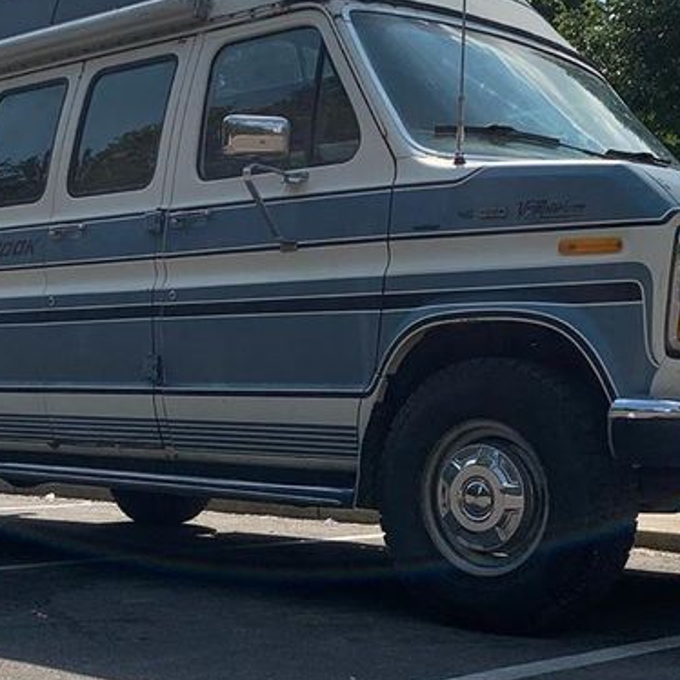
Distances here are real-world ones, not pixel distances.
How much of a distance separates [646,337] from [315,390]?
5.09 ft

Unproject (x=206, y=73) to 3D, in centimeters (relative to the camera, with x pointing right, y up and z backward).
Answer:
(-61, 122, -699)

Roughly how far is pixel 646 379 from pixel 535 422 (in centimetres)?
47

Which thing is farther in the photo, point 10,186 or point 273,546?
point 273,546

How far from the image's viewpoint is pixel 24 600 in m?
6.87

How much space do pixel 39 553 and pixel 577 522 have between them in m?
4.23

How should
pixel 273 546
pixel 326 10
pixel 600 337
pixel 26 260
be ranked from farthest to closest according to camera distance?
pixel 273 546, pixel 26 260, pixel 326 10, pixel 600 337

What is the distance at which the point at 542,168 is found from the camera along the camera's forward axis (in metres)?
5.70

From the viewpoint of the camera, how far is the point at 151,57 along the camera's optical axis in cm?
728

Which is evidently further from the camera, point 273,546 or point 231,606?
point 273,546

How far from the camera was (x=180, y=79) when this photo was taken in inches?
280

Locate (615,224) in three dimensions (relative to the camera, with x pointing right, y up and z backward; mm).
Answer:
(980, 410, -5461)

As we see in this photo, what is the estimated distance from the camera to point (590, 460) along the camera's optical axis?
5.52 m

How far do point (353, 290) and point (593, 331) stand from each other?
1.13 metres

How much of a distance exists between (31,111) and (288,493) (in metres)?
2.76

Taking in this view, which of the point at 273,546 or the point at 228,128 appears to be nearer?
the point at 228,128

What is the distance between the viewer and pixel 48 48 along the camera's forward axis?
775cm

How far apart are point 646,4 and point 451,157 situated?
1184 cm

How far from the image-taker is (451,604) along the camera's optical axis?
597cm

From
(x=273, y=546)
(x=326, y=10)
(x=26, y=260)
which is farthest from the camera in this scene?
(x=273, y=546)

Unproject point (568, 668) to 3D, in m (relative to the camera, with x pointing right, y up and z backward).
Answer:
(0.80, -1.15, -5.32)

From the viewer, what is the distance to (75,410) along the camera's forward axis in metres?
7.44

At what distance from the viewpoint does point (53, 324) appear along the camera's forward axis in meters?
7.55
